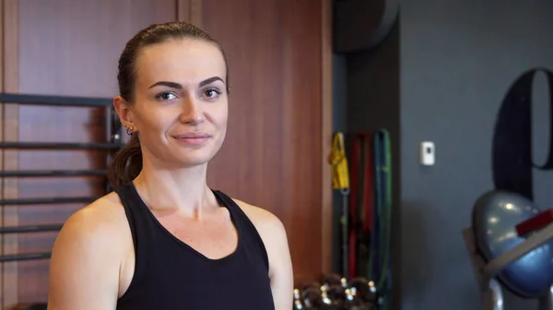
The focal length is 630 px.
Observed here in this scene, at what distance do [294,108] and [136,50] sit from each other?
6.74 feet

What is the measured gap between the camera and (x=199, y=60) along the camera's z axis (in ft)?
3.25

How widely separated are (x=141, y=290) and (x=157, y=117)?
26cm

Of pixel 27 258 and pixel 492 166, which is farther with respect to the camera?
pixel 492 166

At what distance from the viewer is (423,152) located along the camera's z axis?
9.38 feet

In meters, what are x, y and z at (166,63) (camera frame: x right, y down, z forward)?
(-0.17, -0.14, 0.97)

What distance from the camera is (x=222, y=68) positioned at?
1044mm

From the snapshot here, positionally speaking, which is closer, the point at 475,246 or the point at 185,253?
the point at 185,253

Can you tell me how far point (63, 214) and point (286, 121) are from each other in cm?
113

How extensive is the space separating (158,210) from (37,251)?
153cm

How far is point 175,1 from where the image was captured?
8.77 ft

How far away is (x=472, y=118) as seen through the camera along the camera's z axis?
300cm

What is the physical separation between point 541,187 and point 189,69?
104 inches

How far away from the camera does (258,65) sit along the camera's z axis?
9.61 ft

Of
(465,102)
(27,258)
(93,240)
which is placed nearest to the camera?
(93,240)

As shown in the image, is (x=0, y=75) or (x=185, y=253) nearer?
(x=185, y=253)

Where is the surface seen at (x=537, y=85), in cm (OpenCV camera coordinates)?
(131, -35, 316)

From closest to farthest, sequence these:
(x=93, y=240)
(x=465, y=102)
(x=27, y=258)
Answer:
(x=93, y=240), (x=27, y=258), (x=465, y=102)

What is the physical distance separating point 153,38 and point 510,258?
164 cm

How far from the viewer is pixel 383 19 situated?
281cm

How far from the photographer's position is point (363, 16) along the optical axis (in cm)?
294

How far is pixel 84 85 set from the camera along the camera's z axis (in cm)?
245

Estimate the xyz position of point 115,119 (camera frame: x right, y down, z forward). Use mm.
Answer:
(-629, -141, 2459)
